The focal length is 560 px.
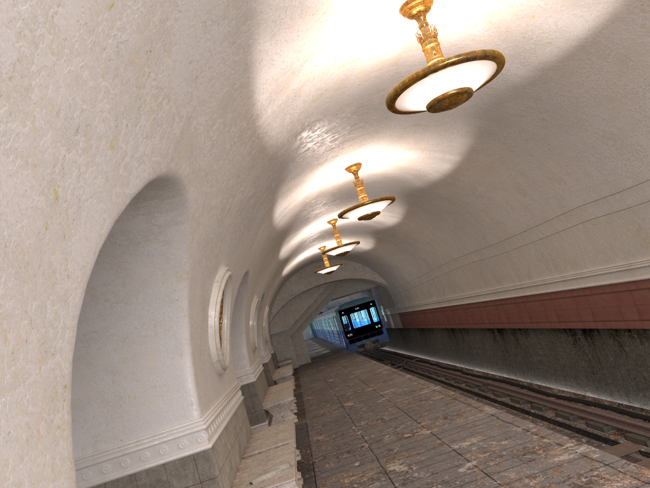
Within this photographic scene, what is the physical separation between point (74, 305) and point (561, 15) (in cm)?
483

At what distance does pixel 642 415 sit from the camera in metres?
8.13

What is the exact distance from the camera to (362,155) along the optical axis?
29.5 feet

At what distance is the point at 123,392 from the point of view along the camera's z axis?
4.75m

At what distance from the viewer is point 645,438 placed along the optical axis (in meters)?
7.23

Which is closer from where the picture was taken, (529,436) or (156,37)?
(156,37)

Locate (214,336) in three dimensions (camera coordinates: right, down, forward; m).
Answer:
(-1.17, 0.97, 5.94)

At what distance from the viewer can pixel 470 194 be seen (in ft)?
34.4

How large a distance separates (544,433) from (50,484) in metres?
4.96

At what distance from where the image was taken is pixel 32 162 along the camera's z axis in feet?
5.91

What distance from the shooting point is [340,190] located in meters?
11.1

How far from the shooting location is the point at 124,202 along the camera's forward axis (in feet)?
8.93

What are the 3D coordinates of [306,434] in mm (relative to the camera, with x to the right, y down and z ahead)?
(-295, 3110, 9178)

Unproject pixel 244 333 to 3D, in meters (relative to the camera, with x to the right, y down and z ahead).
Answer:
(-1.54, 1.71, 10.73)

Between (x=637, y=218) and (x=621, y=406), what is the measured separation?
355cm

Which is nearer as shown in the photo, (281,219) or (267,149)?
(267,149)

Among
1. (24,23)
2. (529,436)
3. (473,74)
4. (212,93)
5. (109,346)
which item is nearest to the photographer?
(24,23)

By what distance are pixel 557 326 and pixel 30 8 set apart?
33.7 ft

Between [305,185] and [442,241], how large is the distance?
600 centimetres

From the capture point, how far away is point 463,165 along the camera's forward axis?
940 cm

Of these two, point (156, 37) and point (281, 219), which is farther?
point (281, 219)

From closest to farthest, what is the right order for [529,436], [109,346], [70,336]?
1. [70,336]
2. [109,346]
3. [529,436]

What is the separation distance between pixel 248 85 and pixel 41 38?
7.98 feet
